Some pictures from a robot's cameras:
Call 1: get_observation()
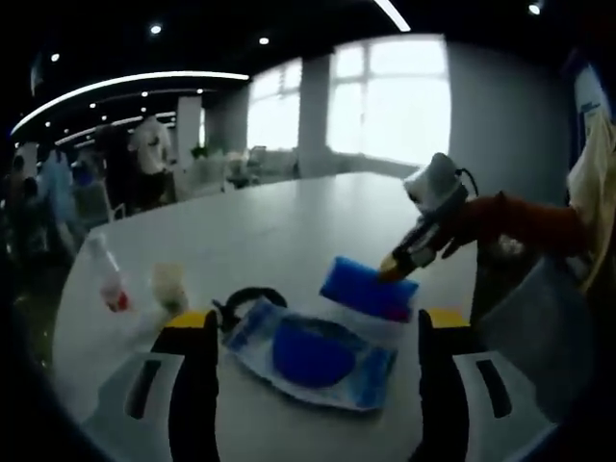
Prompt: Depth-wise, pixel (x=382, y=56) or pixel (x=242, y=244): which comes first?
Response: Pixel (x=242, y=244).

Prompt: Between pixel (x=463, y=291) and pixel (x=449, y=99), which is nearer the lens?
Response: Pixel (x=463, y=291).

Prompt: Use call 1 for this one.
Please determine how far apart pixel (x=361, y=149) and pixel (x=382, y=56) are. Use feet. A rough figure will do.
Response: About 5 feet.

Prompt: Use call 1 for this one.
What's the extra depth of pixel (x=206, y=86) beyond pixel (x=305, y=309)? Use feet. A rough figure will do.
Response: About 11 feet.

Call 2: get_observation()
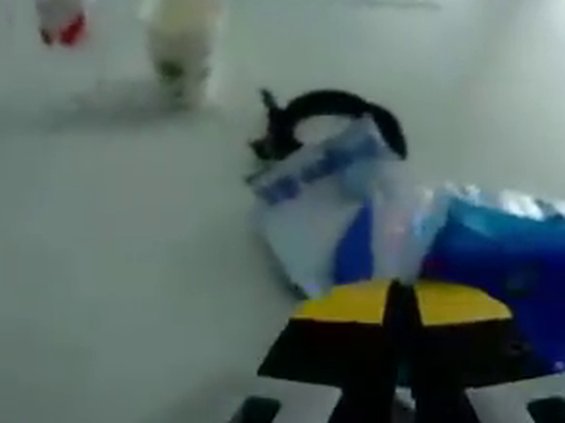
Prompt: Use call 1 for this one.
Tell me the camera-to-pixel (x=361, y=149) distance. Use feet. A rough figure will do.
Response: About 8 feet.

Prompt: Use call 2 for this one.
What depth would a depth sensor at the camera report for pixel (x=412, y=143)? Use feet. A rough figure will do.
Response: About 1 foot.

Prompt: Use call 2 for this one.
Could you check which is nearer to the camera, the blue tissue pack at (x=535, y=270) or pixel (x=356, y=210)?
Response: The blue tissue pack at (x=535, y=270).

